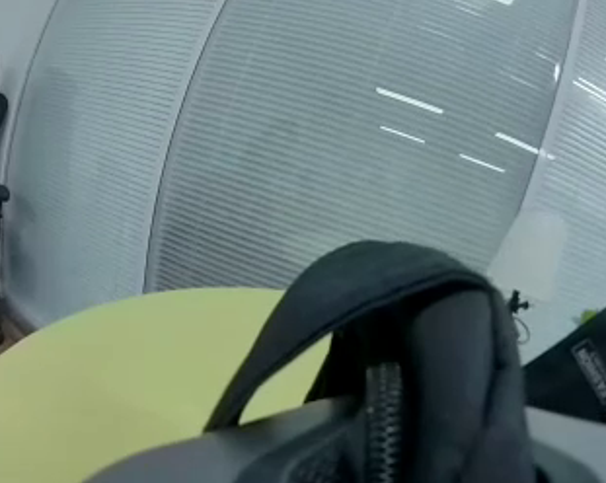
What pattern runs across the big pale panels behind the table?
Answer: thin horizontal stripes
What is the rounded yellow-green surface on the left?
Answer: a tabletop
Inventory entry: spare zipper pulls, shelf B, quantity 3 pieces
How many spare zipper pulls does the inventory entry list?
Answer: 3 pieces
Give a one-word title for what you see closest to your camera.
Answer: Backpack
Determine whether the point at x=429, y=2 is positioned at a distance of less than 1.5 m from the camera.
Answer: Yep
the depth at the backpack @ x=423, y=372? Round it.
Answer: 0.07 m
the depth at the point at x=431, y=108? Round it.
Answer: 0.72 m
